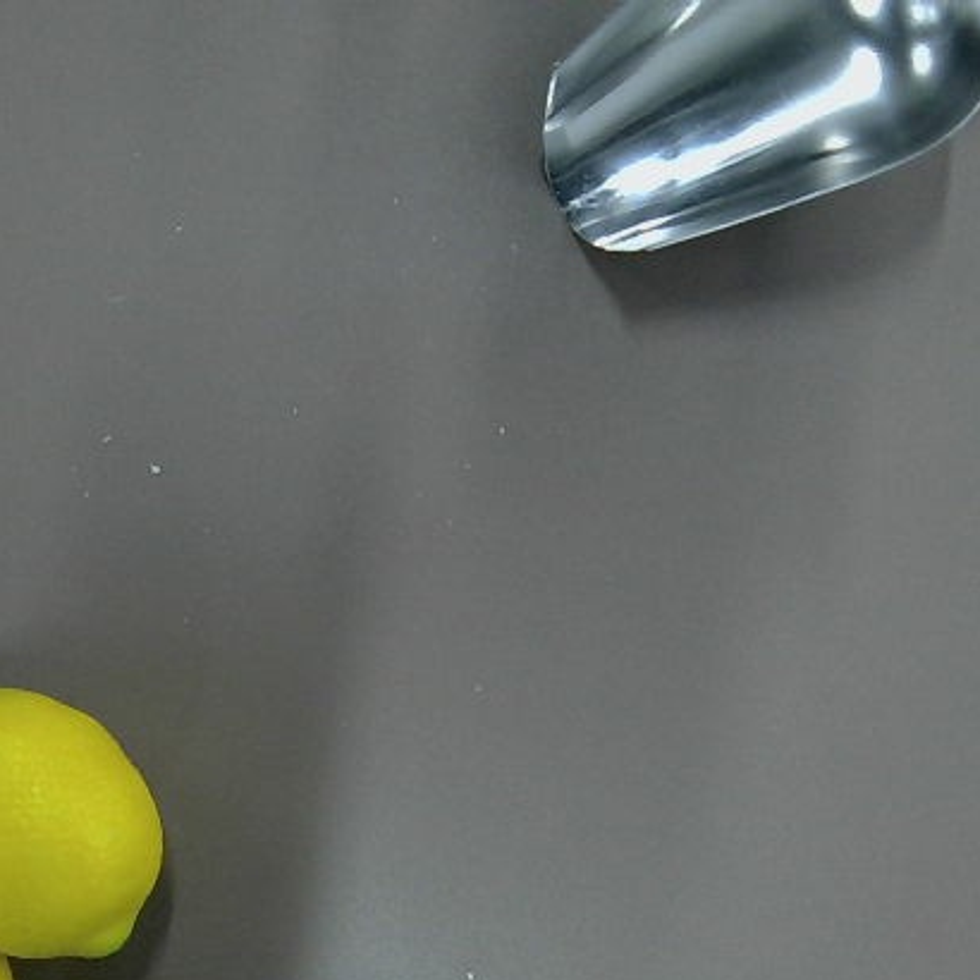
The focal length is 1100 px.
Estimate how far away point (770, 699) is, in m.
0.373
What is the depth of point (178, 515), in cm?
38.0
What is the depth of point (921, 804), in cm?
37.1
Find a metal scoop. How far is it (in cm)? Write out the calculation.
Position in the image: (761, 108)
Edges: (543, 126), (962, 126)
Apparent size = 962 - 543 = 419 px
Actual size ~ 13.1 cm
Distance = focal length * actual size / apparent size = 1100 * 13.1 / 419 = 34.4 cm
